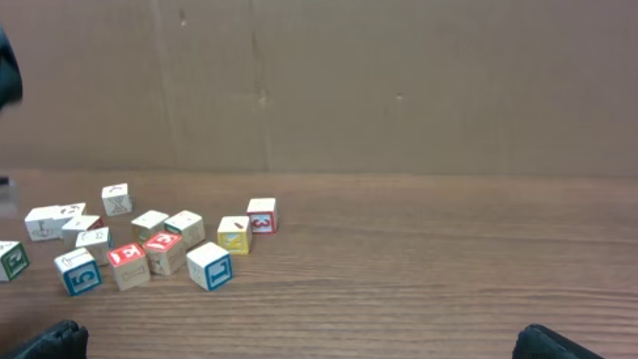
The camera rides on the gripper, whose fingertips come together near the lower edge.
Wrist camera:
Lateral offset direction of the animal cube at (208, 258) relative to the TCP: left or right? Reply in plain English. From what I can see, left.
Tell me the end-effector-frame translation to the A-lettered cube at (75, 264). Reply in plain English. You'd move 22.7 centimetres to the left, 16.0 centimetres down and 26.2 centimetres forward.
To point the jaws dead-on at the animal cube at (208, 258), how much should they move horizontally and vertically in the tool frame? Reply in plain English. The alignment correction needed for the animal cube at (208, 258) in gripper coordinates is 9.8 centimetres to the left and 15.2 centimetres down.
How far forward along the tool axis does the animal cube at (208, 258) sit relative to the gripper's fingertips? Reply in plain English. Roughly 26.1 centimetres.
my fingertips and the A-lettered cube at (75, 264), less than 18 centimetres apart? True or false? false
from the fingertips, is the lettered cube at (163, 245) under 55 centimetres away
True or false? true
